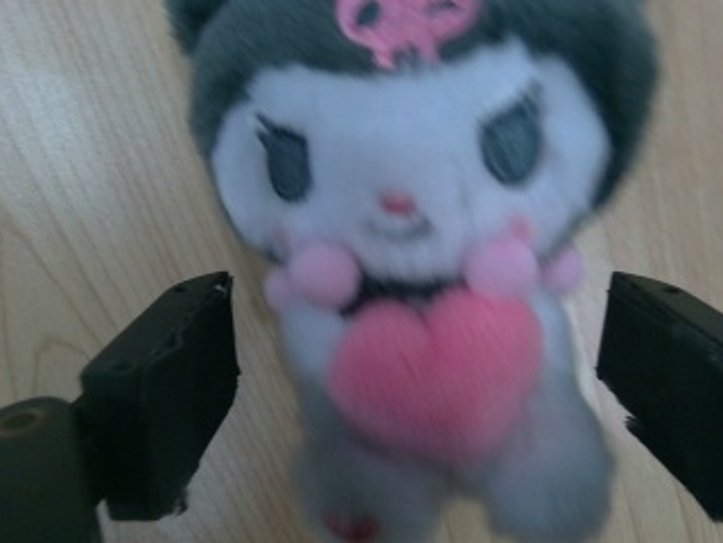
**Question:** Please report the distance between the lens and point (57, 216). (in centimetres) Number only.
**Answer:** 11.4

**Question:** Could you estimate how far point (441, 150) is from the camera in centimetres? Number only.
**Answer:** 6.8

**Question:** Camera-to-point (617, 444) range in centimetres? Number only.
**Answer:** 12.2

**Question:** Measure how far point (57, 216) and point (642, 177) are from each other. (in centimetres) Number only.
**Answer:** 13.7

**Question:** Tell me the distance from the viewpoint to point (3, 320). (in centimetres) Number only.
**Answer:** 11.8

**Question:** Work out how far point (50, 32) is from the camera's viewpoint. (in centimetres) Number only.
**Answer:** 10.9

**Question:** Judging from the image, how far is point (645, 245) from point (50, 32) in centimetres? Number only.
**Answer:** 14.4

